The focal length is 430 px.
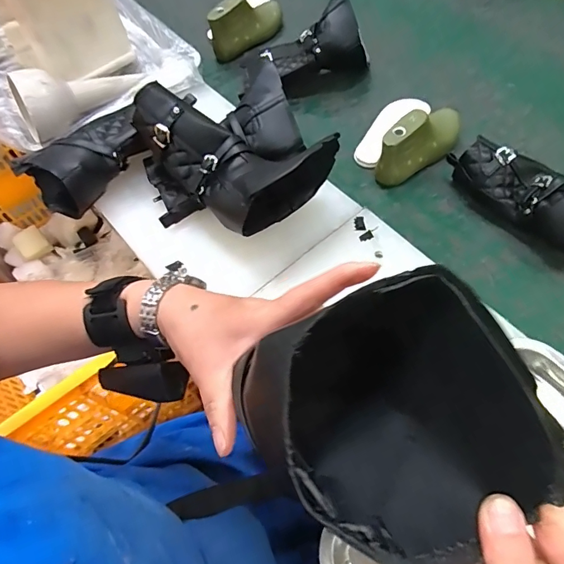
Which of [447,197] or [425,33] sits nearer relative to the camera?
[447,197]

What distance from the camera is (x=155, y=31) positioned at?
0.713 metres

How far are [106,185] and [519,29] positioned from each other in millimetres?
737

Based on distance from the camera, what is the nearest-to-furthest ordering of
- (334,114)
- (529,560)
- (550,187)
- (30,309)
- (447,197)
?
(529,560), (30,309), (550,187), (447,197), (334,114)

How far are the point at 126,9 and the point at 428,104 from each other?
1.758 ft

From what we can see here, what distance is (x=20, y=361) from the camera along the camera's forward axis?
0.343 m

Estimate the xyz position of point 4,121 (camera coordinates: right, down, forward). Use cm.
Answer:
(-38.8, -22.5, 60.7)

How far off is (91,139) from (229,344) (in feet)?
1.332

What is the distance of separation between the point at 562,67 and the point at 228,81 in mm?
542

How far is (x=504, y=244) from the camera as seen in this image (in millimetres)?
549

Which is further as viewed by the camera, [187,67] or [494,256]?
[187,67]

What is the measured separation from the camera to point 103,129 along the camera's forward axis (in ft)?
1.803

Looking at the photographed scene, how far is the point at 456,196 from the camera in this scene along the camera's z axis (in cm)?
59.1

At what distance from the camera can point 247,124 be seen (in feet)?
1.759

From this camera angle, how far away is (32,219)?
1012 millimetres

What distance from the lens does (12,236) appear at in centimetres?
94.8

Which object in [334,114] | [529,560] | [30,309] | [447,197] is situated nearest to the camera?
[529,560]

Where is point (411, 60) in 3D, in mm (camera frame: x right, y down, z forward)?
(208, -358, 699)

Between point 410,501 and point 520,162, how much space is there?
19.48 inches

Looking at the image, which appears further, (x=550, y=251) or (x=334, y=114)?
(x=334, y=114)

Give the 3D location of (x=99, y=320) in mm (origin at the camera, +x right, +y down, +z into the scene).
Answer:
(-127, 27, 302)

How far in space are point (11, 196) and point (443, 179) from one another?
891 millimetres

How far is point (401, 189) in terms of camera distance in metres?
0.597
